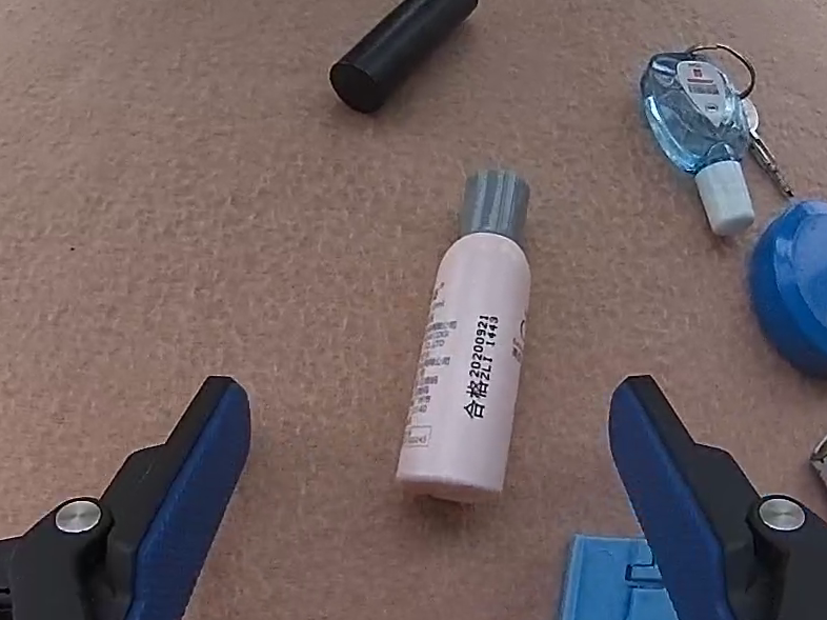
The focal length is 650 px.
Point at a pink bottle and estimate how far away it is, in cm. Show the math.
Position in the image: (467, 352)
Edge pixels: (426, 325), (524, 345)
Apparent size = sqrt((524 - 426)^2 + (345 - 325)^2) = 100 px
Physical size ≈ 1.9 cm
Depth = focal length * physical size / apparent size = 650 * 1.9 / 100 = 12.3 cm
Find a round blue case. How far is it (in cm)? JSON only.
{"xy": [825, 285], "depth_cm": 14.3}
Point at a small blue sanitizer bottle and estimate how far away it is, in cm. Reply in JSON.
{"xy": [694, 121], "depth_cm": 16.3}
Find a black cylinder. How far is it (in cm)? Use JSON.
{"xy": [404, 43], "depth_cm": 16.3}
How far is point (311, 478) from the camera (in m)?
0.120
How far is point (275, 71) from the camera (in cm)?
17.0
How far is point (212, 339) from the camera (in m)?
0.131
